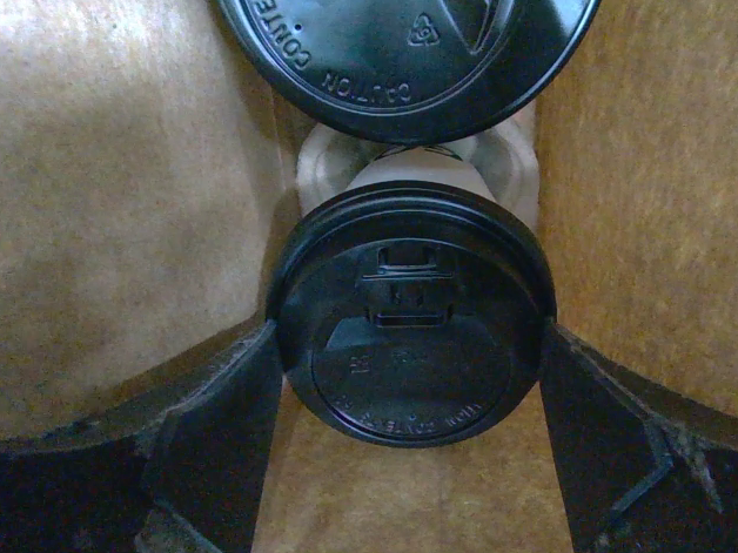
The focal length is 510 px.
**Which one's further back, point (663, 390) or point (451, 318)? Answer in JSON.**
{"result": "point (451, 318)"}

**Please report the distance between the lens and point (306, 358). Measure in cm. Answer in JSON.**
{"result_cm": 14.3}

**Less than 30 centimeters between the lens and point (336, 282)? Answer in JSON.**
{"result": true}

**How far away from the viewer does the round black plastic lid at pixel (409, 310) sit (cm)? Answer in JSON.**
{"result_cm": 13.6}

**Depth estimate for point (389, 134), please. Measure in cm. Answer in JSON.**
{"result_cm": 13.3}

